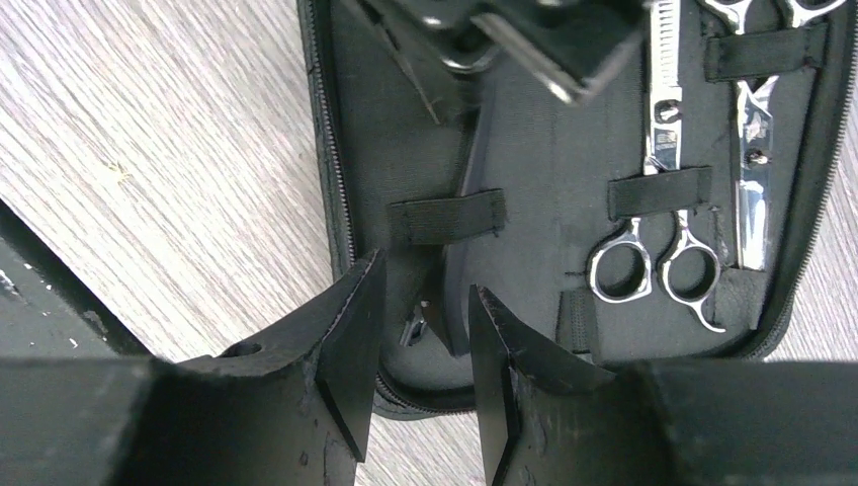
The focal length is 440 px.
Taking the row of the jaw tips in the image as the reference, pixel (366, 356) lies below it.
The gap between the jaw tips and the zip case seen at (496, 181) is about 5.1 centimeters.
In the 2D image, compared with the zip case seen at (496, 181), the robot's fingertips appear lower.
